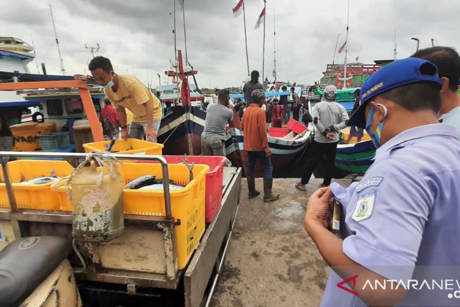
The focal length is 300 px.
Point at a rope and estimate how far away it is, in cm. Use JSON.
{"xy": [99, 162], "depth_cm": 114.2}
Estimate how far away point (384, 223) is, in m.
0.69
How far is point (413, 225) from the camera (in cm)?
68.7
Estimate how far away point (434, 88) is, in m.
0.83
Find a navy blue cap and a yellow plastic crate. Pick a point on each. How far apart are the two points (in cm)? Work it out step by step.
Navy blue cap: pixel (393, 81), depth ~ 84.8 cm
Yellow plastic crate: pixel (156, 201), depth ~ 125.0 cm
Offset in the image plane ~ 88.2 cm
Depth offset = 125.0 - 84.8 = 40.2 cm
Total distance = sqrt(offset in the image plane**2 + depth offset**2) = sqrt(88.2**2 + 40.2**2) = 96.9 cm
